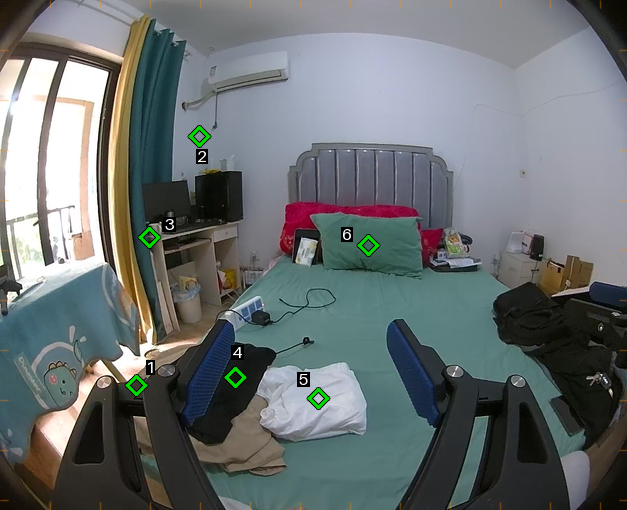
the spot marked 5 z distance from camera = 0.48 m
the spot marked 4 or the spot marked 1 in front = the spot marked 1
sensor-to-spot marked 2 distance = 2.10 m
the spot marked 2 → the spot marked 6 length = 2.02 m
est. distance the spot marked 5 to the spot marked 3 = 1.51 m
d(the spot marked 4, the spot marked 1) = 0.48 m
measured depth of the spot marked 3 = 1.39 m
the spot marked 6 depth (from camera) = 1.42 m
